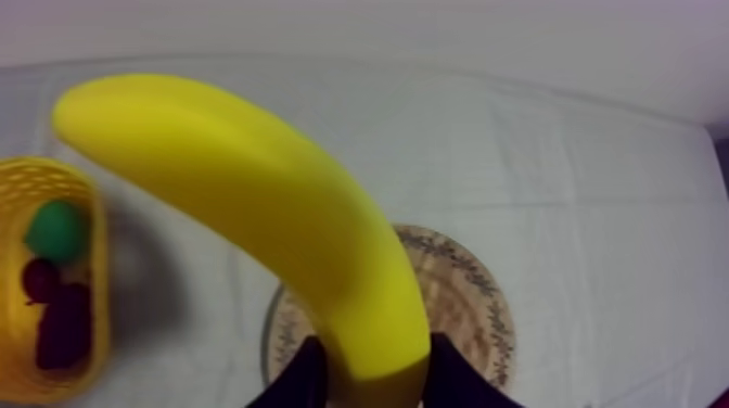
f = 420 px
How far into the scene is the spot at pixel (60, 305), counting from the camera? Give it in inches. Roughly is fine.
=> 14 in
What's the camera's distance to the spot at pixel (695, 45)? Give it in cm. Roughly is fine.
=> 49 cm
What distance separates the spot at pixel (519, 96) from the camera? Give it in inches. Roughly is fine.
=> 25 in
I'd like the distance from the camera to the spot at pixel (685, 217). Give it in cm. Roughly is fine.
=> 69 cm
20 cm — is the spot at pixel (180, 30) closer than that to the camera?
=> no
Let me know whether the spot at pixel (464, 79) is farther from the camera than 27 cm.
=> yes
